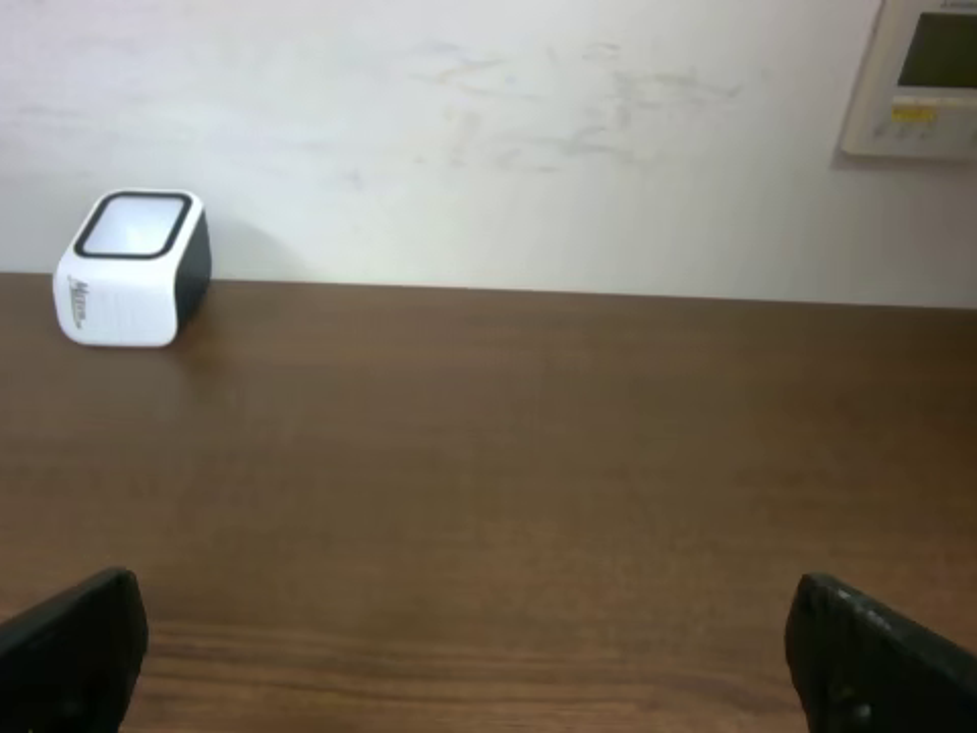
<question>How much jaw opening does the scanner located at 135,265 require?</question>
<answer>11.8 cm</answer>
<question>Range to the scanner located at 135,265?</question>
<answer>48.8 cm</answer>
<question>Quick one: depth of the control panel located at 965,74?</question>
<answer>54.4 cm</answer>
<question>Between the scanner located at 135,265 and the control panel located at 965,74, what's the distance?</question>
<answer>68.5 cm</answer>
